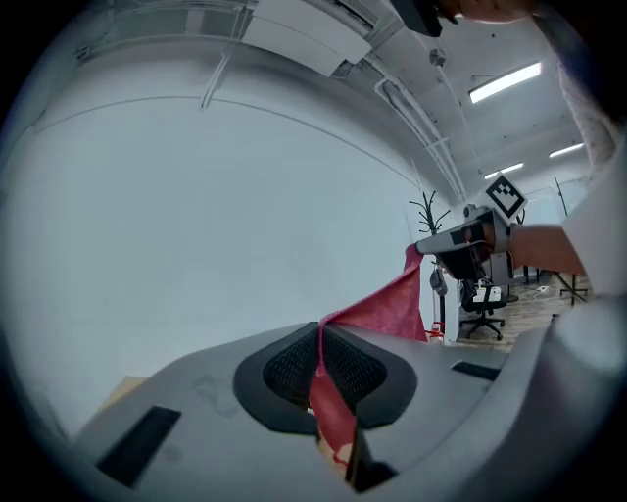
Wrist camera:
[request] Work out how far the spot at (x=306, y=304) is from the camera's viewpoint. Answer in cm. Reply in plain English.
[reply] Depth: 67.4 cm.
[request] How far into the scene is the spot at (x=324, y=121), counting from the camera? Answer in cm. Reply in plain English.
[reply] Approximately 98.4 cm.
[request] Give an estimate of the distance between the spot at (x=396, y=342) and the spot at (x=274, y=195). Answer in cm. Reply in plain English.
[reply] 72.8 cm or so.
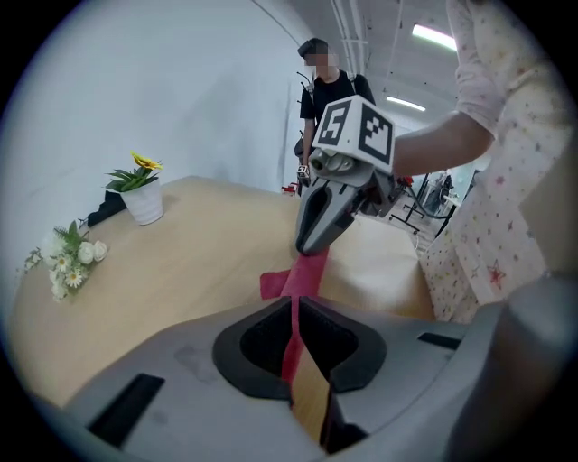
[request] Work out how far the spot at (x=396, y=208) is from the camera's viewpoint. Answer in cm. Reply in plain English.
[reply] Depth: 256.4 cm.
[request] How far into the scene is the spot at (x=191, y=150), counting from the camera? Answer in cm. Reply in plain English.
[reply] Approximately 57.7 cm.
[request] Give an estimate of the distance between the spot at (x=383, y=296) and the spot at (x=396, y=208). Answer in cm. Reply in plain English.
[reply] 328.0 cm or so.
